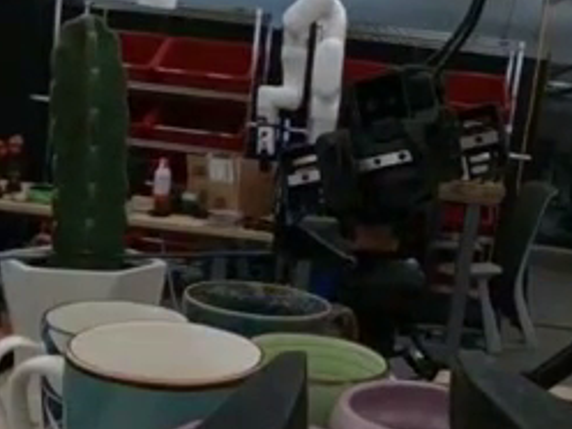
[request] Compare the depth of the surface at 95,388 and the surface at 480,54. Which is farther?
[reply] The surface at 480,54
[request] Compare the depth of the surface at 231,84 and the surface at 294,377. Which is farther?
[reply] The surface at 231,84
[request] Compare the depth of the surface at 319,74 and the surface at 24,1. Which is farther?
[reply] The surface at 24,1
